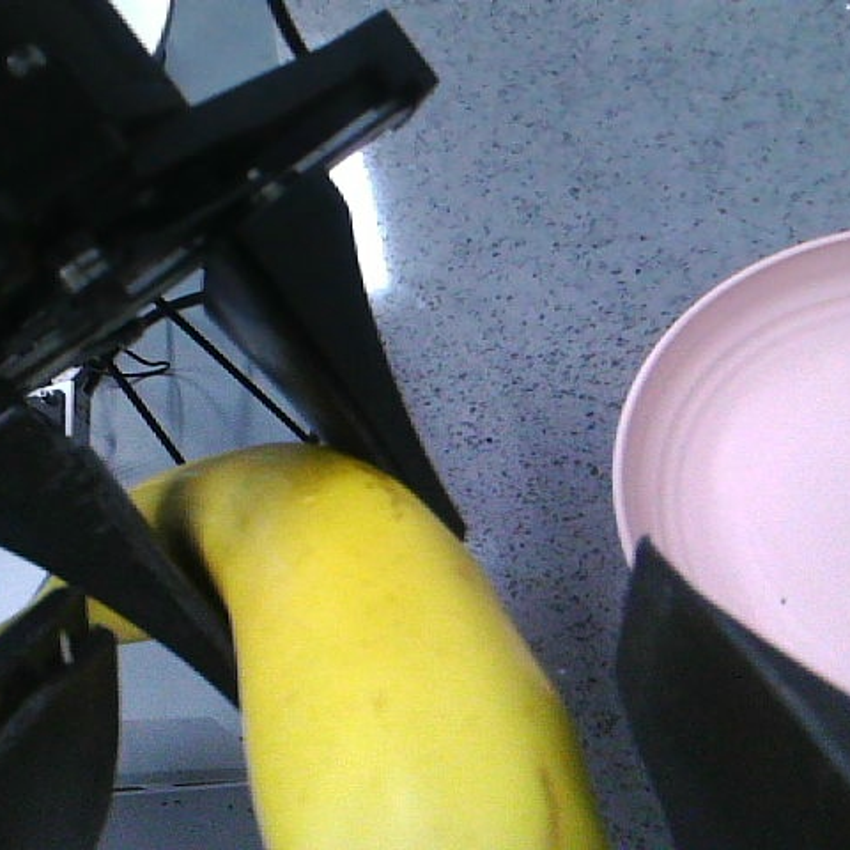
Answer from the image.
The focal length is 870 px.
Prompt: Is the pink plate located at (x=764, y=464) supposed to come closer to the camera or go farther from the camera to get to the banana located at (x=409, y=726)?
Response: closer

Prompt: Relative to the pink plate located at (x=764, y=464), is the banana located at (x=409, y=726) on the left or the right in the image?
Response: left

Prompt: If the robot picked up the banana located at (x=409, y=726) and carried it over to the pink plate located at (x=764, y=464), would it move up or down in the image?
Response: up

